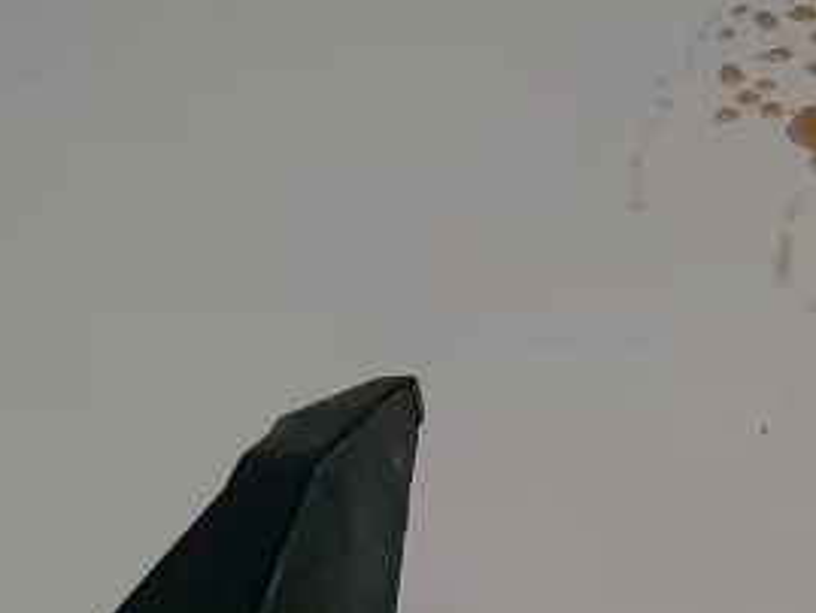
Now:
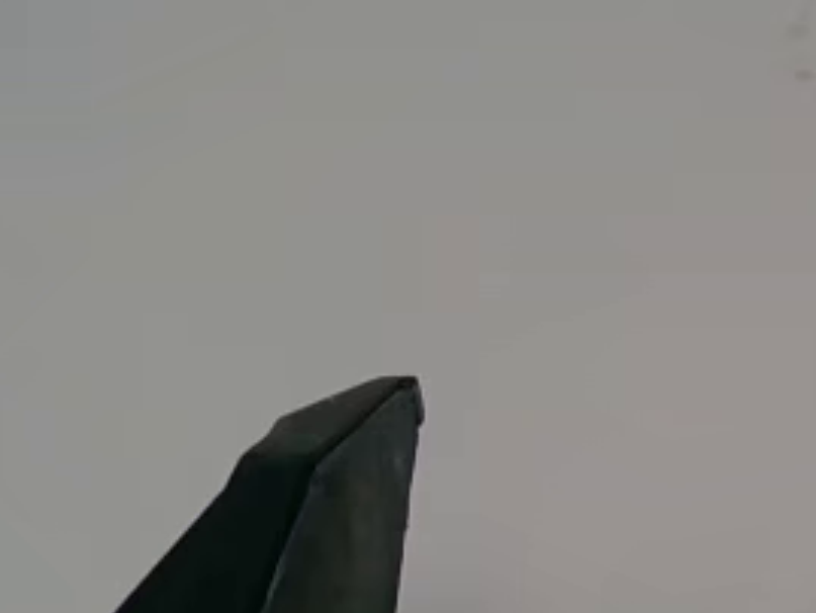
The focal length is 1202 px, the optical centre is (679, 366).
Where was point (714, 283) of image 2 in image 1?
[539, 399]
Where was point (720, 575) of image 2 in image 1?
out of view
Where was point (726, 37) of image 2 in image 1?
[567, 164]
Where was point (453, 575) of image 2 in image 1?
out of view
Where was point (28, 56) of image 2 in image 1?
out of view
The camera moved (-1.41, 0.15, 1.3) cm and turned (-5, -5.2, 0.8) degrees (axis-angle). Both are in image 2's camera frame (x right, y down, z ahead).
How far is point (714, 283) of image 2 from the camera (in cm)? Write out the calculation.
Match in image 1: (539, 399)
Lens distortion: small
With the camera's turn undone = (539, 399) rotated by (5, 5.2, -0.8) degrees = (648, 295)
Parallax in x = 648 − 714 = -66 px
Pixels from centre = 648 − 679 = -31 px
Depth = (focal length × move right − pixels from centre × move ahead) ÷ parallax = (1202 × (-1.41) − (-31) × 1.3) ÷ (-66) = (-1694.82 − (-40.3)) ÷ (-66) = -1654.52 ÷ (-66) = 25.1 cm
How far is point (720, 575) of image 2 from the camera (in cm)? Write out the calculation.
Match in image 1: out of view, so can't triangulate
Depth ≈ 20.8 cm
